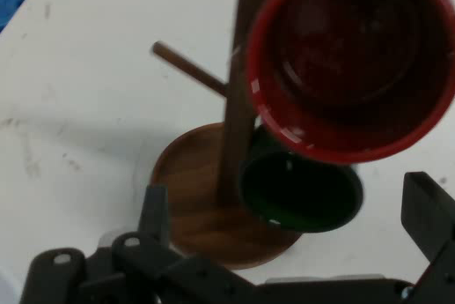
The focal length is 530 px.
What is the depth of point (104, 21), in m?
0.621
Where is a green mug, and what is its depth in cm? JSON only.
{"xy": [297, 189], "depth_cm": 41.5}
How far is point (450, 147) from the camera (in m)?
0.521
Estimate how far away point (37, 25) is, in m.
0.612
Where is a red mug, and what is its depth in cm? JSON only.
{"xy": [355, 53], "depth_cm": 31.7}
